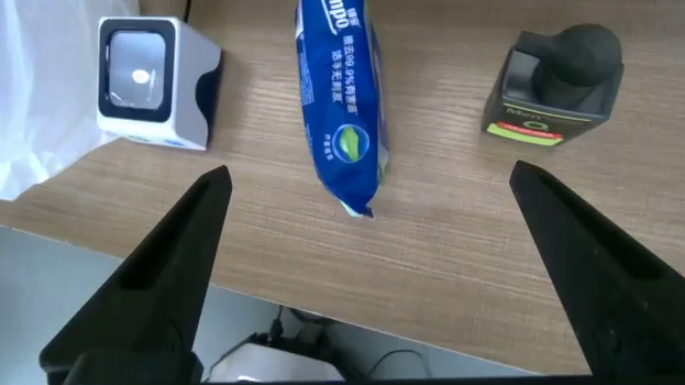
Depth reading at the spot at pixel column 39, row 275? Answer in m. 1.417 m
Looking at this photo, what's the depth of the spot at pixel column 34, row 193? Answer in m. 0.435 m
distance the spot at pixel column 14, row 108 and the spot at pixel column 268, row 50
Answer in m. 0.239 m
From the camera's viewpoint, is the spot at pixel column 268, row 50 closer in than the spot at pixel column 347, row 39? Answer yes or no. no
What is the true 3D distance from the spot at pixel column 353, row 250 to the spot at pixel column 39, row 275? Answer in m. 1.648 m
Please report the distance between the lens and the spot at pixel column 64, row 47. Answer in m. 0.348 m
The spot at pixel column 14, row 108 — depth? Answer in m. 0.328 m
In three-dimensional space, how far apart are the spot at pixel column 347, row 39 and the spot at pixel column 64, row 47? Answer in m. 0.291 m
